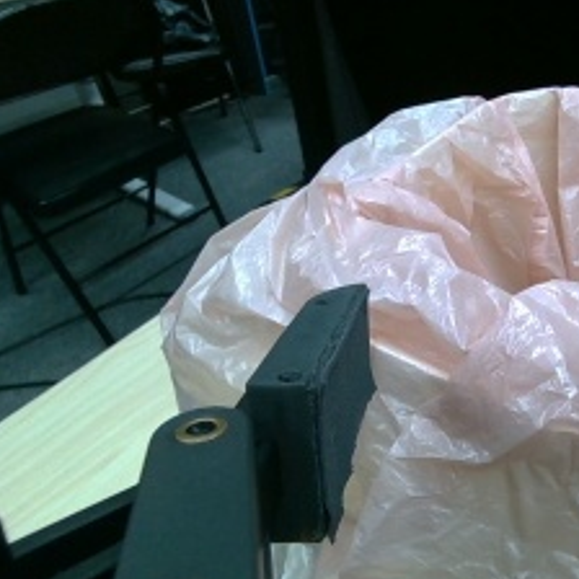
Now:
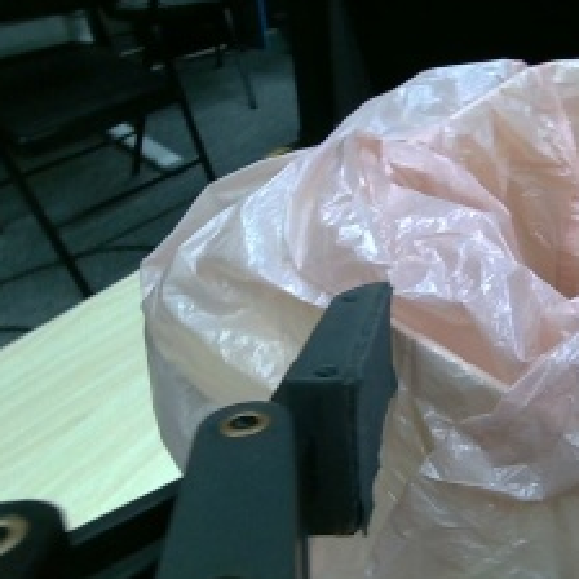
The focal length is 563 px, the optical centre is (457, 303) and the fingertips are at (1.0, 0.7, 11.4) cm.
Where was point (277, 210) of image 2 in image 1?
[261, 253]
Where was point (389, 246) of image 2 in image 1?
[352, 270]
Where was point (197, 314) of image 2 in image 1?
[205, 347]
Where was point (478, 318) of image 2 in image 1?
[427, 317]
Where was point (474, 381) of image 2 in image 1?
[426, 372]
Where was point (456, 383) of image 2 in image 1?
[412, 376]
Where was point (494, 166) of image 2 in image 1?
[456, 193]
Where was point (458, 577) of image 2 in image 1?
[430, 537]
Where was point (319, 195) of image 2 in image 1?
[292, 237]
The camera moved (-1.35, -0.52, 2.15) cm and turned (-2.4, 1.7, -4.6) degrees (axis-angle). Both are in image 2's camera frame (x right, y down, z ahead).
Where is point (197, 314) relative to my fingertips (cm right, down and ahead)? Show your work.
Same point in image 1: (205, 347)
Lens distortion: small
Corrected for the turn = (205, 347) rotated by (2.4, -1.7, 4.6) degrees = (183, 303)
Parallax in x = 183 - 197 = -14 px
Pixels from centre = 183 - 457 = -274 px
Depth = (focal length * move right - pixels from centre * move ahead) / parallax = (563 * (-1.35) - (-274) * 2.15) / (-14) = (-760.05 - (-589.1)) / (-14) = -170.95 / (-14) = 12.2 cm
Right of the camera = (x - centre x) * depth / focal length = (197 - 457) * 12.2 / 563 = -5.6 cm
Down from the camera = (y - centre y) * depth / focal length = (314 - 303) * 12.2 / 563 = 0.2 cm
Offset = (right, down, depth) - fingertips = (-5.6, 0.2, 12.2) - (1.0, 0.7, 11.4) = (-6.6, -0.5, 0.8) cm
Is that point where the fingertips would close? no
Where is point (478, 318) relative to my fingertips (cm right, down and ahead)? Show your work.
Same point in image 1: (427, 317)
Lens distortion: small
Corrected for the turn = (427, 317) rotated by (2.4, -1.7, 4.6) degrees = (410, 290)
Parallax in x = 410 - 478 = -68 px
Pixels from centre = 410 - 457 = -47 px
Depth = (focal length * move right - pixels from centre * move ahead) / parallax = (563 * (-1.35) - (-47) * 2.15) / (-68) = (-760.05 - (-101.05)) / (-68) = -659 / (-68) = 9.7 cm
Right of the camera = (x - centre x) * depth / focal length = (478 - 457) * 9.7 / 563 = 0.4 cm
Down from the camera = (y - centre y) * depth / focal length = (318 - 303) * 9.7 / 563 = 0.3 cm
Offset = (right, down, depth) - fingertips = (0.4, 0.3, 9.7) - (1.0, 0.7, 11.4) = (-0.6, -0.4, -1.7) cm
Is that point where the fingertips would close? yes
